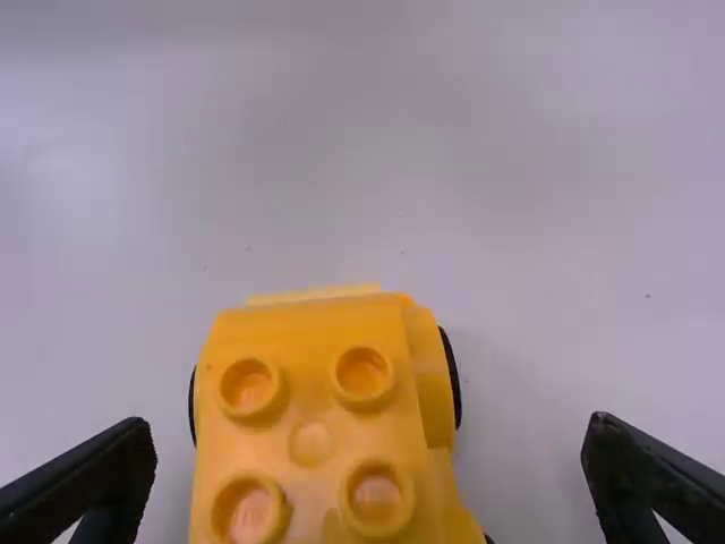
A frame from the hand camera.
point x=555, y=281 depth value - 14.5 centimetres.
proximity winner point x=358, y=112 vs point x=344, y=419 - Point x=344, y=419.
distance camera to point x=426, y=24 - 24.4 centimetres.
